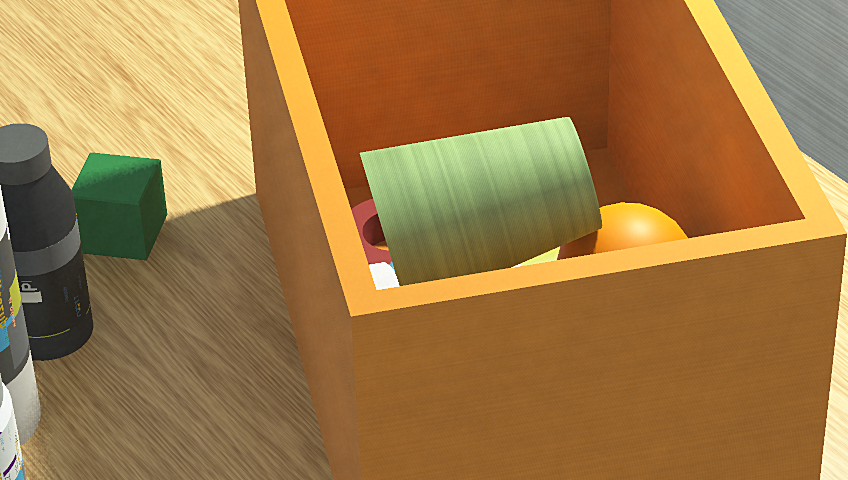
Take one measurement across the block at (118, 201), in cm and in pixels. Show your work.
Real size: about 5.1 cm
Edges: (113, 256), (123, 156)
Apparent size = sqrt((123 - 113)^2 + (256 - 156)^2) = 100 px
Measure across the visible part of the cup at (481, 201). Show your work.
Real size: about 8.9 cm
Edges: (380, 219), (592, 182)
Apparent size = sqrt((592 - 380)^2 + (219 - 182)^2) = 215 px
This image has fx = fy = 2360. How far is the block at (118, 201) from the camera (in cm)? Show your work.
Depth = focal length * real size / apparent size = 2360 * 5.1 / 100 = 120.4 cm
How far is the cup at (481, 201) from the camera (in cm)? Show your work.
Depth = focal length * real size / apparent size = 2360 * 8.9 / 215 = 97.7 cm
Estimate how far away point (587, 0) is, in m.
1.192
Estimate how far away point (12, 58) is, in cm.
134.0
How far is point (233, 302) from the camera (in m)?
1.171
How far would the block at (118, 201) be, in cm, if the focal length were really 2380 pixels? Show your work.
Depth = focal length * real size / apparent size = 2380 * 5.1 / 100 = 121.4 cm
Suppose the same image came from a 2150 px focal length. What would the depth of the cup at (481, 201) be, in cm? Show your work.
Depth = focal length * real size / apparent size = 2150 * 8.9 / 215 = 89.0 cm
